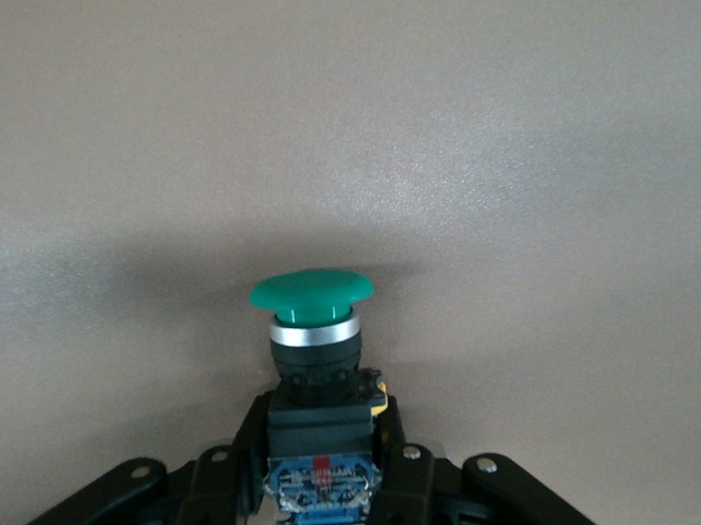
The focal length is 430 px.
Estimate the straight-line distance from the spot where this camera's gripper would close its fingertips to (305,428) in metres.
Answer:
0.04

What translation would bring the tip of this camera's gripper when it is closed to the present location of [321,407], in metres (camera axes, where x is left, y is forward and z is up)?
(-0.001, -0.034, 0.016)

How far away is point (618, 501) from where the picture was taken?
0.534 ft

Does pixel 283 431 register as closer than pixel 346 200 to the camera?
Yes

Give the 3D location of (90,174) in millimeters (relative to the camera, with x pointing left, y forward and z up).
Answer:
(92, 146, 31)

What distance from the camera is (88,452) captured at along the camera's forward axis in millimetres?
155

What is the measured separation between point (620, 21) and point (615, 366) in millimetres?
124

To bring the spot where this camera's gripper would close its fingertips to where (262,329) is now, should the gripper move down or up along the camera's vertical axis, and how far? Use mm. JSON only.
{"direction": "up", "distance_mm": 36}

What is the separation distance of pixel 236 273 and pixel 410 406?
3.16 inches

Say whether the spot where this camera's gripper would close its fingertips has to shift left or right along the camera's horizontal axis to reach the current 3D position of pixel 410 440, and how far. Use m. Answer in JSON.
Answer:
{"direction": "right", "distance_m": 0.032}

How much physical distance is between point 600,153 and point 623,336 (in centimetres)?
6.8

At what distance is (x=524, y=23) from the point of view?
14.5cm

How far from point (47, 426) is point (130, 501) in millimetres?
81

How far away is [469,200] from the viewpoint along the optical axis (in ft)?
0.49

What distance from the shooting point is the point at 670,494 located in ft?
0.53

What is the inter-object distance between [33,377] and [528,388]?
0.18 m

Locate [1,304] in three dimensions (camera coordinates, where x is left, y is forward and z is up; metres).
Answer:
(0.125, 0.150, -0.014)

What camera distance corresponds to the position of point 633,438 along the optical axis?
0.527 feet

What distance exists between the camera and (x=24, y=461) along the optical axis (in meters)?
0.15

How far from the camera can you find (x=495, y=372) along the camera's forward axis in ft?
0.51

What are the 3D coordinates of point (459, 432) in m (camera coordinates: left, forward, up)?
(-0.040, 0.158, -0.063)

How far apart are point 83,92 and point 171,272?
2.69 inches

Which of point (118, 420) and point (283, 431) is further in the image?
point (118, 420)

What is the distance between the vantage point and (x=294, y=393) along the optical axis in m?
0.13

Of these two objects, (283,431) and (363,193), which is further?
(363,193)
